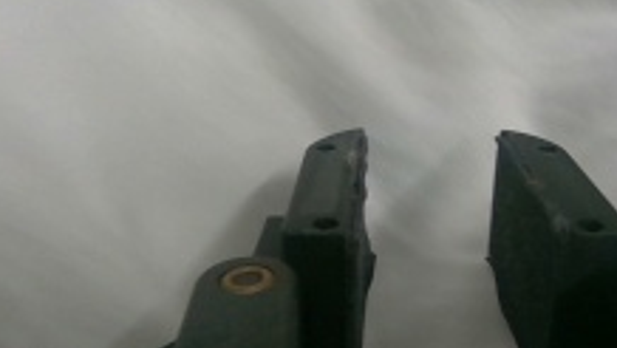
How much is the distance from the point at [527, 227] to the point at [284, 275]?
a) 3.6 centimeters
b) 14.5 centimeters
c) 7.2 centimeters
a

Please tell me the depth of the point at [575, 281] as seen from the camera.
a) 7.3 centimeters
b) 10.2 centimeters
a

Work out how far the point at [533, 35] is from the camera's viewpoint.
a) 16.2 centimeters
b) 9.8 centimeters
a

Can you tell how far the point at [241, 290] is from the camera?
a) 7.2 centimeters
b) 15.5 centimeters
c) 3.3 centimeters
a

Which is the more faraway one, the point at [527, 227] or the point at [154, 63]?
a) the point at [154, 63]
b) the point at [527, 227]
a

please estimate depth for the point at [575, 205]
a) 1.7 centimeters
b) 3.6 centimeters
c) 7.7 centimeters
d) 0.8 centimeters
c

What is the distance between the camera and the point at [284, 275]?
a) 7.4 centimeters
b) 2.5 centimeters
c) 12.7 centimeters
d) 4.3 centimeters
a

